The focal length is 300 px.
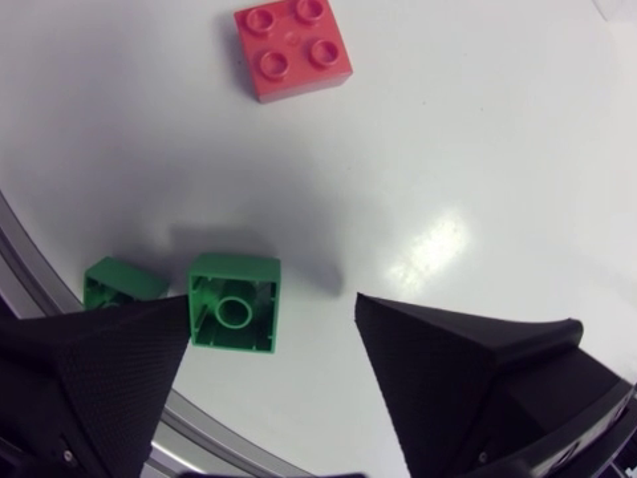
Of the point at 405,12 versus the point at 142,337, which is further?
the point at 405,12

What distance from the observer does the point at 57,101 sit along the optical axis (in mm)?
86

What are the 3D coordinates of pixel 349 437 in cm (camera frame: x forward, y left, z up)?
(15.8, -2.3, -12.3)

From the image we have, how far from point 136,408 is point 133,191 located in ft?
0.270

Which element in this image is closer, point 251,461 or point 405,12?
point 405,12

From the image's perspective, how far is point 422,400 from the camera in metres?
0.069

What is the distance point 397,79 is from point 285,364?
5.27 inches

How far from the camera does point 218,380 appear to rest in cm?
13.4

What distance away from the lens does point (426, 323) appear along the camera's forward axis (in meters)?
0.068

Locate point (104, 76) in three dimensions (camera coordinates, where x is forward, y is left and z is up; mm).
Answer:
(87, 86, 67)

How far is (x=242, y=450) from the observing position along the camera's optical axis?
0.137 m

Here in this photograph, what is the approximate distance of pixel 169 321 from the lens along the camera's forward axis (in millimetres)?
82

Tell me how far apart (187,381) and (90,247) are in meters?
0.082

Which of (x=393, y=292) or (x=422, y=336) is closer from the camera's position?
(x=422, y=336)

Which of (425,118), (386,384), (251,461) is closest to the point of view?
(386,384)

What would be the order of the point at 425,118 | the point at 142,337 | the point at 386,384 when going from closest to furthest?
1. the point at 142,337
2. the point at 386,384
3. the point at 425,118

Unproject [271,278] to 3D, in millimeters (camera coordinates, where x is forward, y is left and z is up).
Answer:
(99, 16, -13)

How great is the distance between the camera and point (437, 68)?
10.4 centimetres

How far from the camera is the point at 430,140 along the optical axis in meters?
0.113

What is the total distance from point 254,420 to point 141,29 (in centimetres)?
20.0

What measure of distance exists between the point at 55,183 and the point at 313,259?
12.3cm

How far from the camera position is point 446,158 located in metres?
0.116

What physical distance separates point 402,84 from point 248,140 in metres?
0.064
